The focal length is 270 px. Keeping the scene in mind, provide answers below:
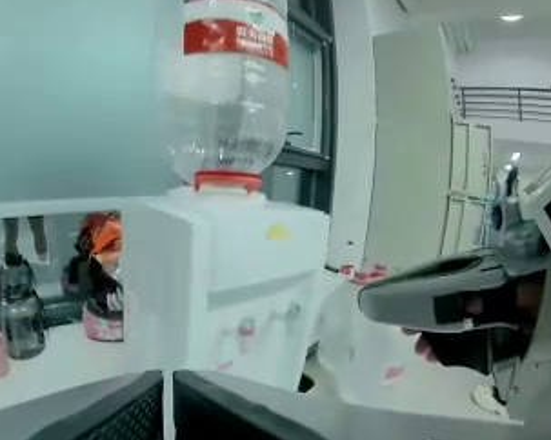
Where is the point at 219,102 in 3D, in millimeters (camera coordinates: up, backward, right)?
(171, -383, -72)

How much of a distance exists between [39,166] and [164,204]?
596 millimetres

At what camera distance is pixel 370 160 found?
5.571 feet

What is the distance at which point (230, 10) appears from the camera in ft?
1.176

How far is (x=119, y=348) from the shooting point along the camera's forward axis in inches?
24.61

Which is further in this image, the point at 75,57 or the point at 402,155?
the point at 402,155

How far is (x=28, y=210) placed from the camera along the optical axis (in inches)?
23.12

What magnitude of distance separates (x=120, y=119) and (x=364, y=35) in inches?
62.38

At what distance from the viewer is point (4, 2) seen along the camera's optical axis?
1.397ft

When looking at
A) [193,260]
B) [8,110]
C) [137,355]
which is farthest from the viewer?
[8,110]

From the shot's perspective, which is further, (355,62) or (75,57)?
(355,62)

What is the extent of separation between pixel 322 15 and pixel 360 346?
1963 mm

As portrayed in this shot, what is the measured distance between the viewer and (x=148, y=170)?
929mm

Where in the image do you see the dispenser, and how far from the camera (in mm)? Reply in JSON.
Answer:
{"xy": [244, 293], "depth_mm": 425}

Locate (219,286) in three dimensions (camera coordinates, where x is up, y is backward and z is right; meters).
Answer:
(-0.084, -0.340, -0.068)

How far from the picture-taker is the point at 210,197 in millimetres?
402

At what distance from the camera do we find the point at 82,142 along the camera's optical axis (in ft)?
2.334

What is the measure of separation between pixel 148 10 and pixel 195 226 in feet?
3.339
